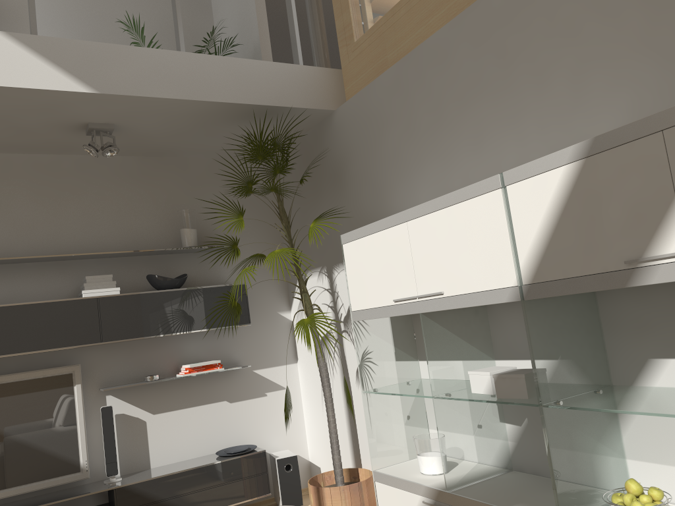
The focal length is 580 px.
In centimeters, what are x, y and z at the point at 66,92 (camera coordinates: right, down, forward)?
(-145, -86, 314)

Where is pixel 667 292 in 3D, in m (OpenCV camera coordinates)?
(1.16, 0.14, 2.05)

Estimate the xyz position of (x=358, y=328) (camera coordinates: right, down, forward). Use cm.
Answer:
(11, 41, 315)

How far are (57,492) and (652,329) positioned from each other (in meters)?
3.54

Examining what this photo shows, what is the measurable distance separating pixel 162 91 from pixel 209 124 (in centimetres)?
54

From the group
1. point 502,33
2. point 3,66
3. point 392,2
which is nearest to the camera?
point 502,33

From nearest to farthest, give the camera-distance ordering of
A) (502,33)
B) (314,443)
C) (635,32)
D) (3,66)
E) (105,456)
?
(635,32) → (502,33) → (3,66) → (105,456) → (314,443)

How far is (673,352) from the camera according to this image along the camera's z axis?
2047 mm

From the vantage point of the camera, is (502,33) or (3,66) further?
(3,66)

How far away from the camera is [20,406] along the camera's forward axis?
3.65 meters

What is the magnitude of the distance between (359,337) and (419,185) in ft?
2.92

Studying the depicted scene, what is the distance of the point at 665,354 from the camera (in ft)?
6.80

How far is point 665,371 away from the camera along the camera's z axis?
2077 mm

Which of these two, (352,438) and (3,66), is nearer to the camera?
(3,66)

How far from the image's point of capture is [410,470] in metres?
2.98

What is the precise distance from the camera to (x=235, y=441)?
4.36 m

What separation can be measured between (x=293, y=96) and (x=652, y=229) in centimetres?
262

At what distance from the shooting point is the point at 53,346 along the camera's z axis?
3607 millimetres

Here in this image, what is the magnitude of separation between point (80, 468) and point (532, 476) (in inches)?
110

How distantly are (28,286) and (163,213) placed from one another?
41.1 inches

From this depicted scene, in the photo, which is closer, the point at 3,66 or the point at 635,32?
the point at 635,32

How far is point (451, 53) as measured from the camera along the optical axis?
293 cm

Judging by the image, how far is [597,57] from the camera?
2233 mm
